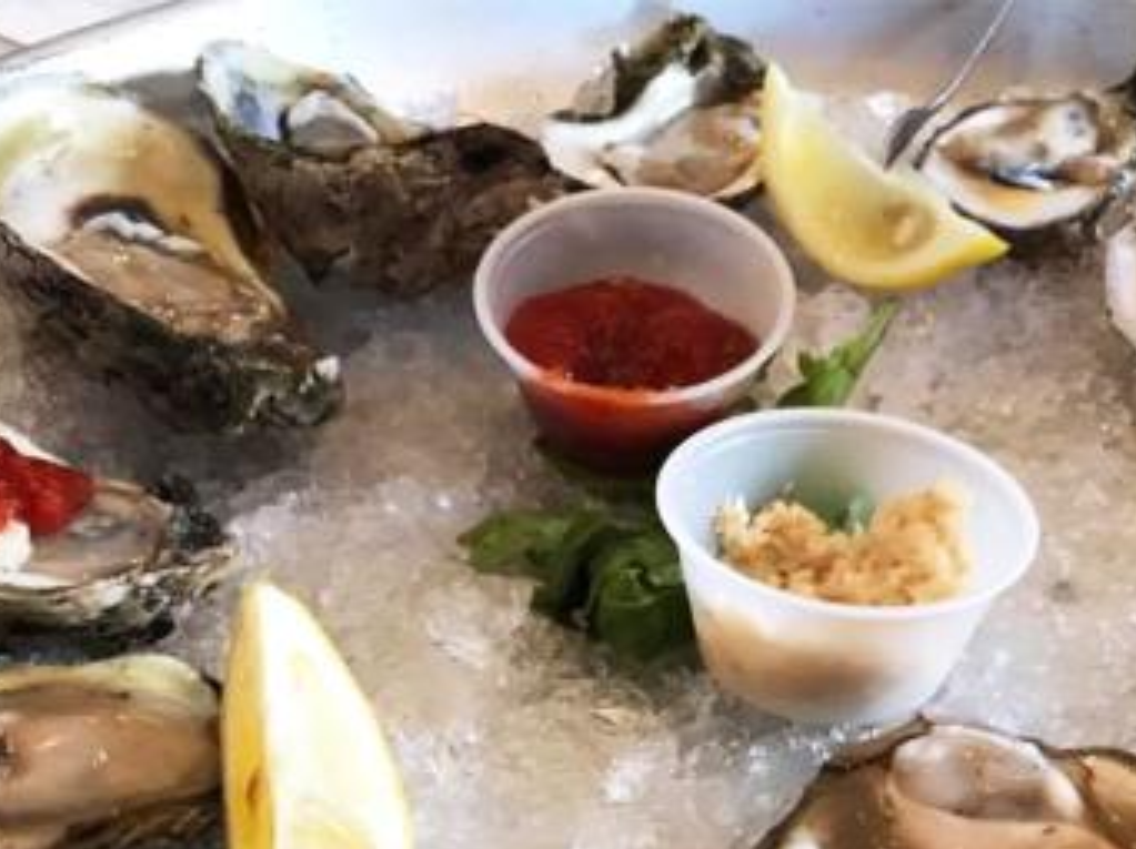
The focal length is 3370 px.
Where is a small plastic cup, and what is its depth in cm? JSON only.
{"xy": [814, 630], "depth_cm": 55.8}
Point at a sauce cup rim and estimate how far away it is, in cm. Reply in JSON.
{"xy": [634, 204], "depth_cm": 64.3}
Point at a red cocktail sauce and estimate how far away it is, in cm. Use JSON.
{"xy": [627, 334], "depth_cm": 62.6}
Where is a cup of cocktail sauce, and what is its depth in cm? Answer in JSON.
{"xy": [631, 317], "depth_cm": 63.0}
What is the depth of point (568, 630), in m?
0.60
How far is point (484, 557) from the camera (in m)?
0.60
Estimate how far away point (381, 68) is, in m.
0.69
